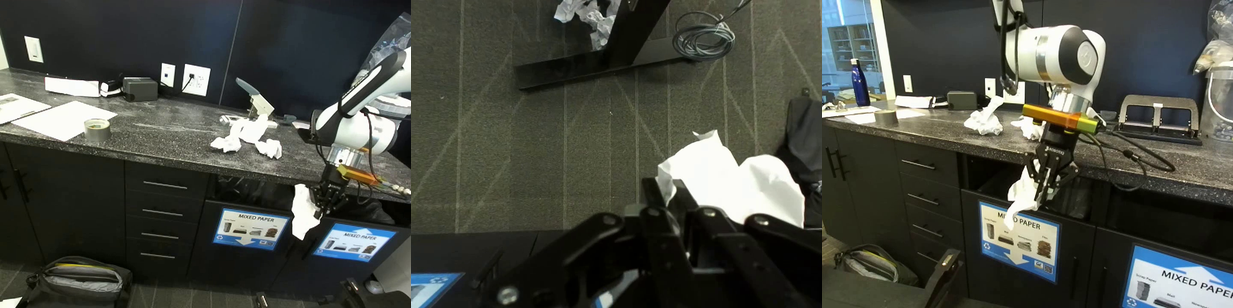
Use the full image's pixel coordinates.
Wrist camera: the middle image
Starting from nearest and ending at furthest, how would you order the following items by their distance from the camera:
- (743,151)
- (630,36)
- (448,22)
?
(630,36)
(448,22)
(743,151)

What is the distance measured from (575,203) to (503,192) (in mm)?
217

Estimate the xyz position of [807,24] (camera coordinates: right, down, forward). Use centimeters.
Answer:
(67.9, -46.2, 114.5)

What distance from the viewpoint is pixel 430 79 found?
2.955 ft

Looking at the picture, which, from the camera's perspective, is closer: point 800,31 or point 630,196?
point 630,196

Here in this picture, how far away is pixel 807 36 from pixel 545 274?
1343 millimetres

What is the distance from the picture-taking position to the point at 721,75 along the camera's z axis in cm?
107.1

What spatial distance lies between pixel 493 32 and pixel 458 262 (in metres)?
0.691

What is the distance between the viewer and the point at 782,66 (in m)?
1.116

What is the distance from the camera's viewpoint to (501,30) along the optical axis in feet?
3.095

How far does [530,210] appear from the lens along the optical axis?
92.5cm

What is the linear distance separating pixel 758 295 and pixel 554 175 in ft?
2.946

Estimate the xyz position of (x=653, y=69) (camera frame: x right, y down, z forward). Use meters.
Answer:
(0.120, -0.275, 1.027)

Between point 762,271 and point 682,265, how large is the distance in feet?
0.071

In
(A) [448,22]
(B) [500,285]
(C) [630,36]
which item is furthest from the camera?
(A) [448,22]

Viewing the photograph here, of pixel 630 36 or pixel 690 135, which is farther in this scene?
pixel 690 135

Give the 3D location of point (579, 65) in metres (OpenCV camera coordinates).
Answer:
(-0.115, -0.270, 0.960)

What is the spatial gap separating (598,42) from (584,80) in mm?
121

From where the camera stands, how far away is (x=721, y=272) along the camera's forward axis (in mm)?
97

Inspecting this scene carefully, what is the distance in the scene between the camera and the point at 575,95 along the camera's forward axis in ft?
3.199

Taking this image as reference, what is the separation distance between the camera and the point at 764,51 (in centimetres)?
110.8

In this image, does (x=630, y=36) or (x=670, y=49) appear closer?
(x=630, y=36)

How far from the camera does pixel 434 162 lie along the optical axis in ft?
2.916
